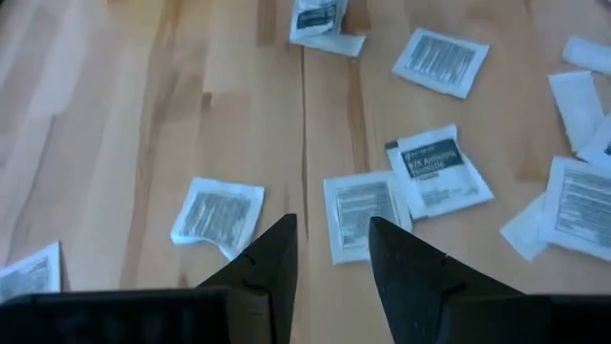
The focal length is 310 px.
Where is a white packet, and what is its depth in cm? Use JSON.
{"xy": [442, 182], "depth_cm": 19.4}
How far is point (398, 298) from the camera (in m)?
0.081
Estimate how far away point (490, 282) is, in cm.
6.3
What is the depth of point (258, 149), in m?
0.229
